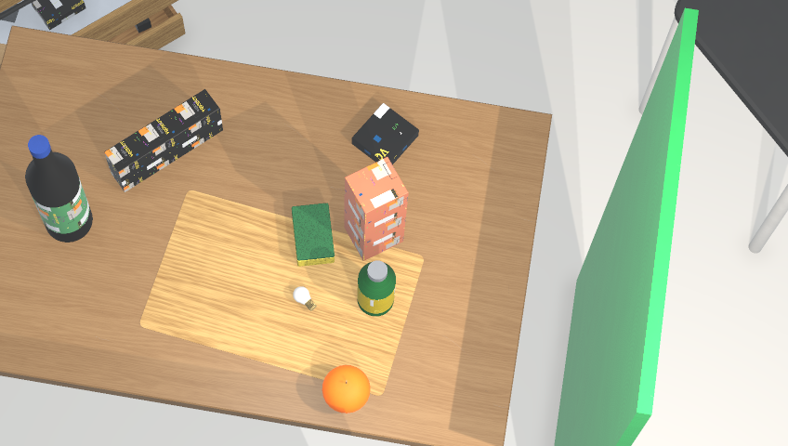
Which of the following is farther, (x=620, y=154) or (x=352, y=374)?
(x=620, y=154)

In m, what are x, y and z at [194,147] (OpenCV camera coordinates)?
(-0.323, -0.123, 2.800)

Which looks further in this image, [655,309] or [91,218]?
[91,218]

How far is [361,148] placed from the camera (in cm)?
280.0

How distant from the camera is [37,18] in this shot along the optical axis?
3533mm

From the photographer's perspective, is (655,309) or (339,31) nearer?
(655,309)

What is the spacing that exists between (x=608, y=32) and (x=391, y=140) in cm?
114.8

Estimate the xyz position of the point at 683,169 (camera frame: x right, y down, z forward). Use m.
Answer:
(0.617, -0.114, 3.684)

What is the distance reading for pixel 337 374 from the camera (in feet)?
8.557

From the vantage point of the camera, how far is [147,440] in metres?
3.437

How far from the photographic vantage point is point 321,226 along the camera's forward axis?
2726mm

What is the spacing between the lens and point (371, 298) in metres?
2.632

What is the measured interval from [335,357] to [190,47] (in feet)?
4.158

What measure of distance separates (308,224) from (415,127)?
0.799 ft

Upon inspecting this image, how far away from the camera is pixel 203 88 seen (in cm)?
284.3

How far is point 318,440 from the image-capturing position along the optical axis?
3448mm

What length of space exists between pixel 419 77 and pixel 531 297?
54.9 cm
